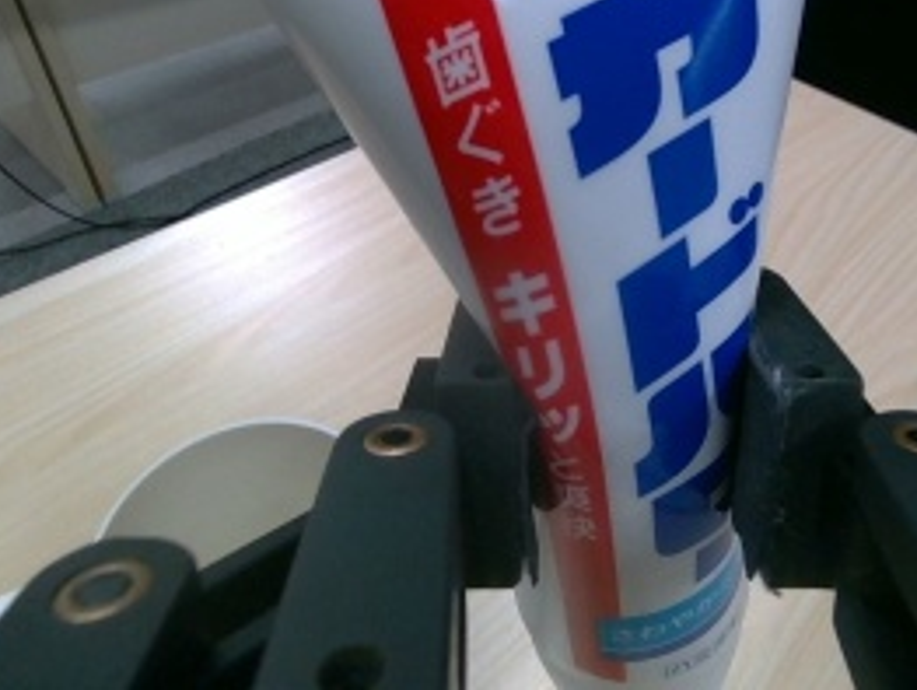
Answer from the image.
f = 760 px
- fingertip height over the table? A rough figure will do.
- approximately 20 cm
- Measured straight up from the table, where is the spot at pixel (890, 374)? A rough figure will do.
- approximately 0 cm
